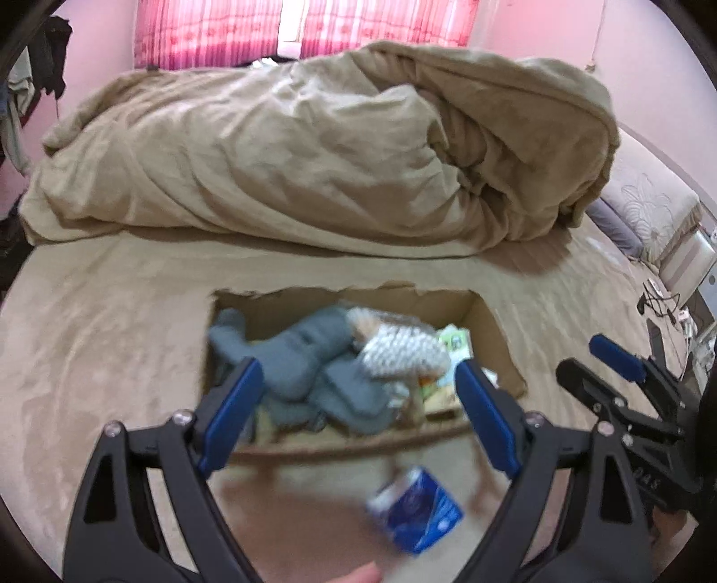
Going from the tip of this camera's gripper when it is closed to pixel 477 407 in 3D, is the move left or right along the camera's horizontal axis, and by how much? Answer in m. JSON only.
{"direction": "right", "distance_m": 0.047}

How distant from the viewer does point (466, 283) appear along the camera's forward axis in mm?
379

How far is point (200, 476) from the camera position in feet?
0.172

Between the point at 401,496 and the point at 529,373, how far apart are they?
223 millimetres

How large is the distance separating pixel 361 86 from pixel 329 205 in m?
0.276

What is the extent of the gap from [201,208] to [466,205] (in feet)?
1.261

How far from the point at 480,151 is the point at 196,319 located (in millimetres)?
439

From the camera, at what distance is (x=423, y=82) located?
32.9 centimetres

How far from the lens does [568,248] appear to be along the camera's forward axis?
0.554 metres

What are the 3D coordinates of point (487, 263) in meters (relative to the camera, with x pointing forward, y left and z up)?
(0.424, -0.221, 0.045)

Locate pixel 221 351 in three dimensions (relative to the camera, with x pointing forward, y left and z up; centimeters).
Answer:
(17.2, 9.4, -4.3)

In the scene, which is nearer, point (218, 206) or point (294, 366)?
point (294, 366)

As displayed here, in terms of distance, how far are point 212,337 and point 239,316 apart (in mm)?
39

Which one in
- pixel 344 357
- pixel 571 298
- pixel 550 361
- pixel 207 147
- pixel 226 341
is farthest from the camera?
pixel 571 298

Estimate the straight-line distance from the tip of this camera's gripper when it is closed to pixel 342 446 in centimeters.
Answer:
5.9

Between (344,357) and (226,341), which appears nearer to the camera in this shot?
(226,341)

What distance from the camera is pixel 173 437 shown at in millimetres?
61

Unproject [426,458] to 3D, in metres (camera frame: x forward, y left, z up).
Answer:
(0.205, -0.062, -0.149)

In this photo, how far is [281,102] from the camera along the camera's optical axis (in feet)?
1.025

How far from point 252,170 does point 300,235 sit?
4.09 inches

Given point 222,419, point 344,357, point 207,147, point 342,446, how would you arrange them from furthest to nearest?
point 207,147 > point 344,357 > point 342,446 > point 222,419

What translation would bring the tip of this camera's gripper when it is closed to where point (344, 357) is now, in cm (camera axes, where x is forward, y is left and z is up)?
(8.3, 0.9, -1.9)

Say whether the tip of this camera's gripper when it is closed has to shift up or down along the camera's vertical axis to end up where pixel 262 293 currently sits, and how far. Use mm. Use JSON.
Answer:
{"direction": "up", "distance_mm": 31}

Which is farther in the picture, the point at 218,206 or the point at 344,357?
the point at 218,206

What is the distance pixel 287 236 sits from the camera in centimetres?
33.7

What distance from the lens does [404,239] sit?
380 mm

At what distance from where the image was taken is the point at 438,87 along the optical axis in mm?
312
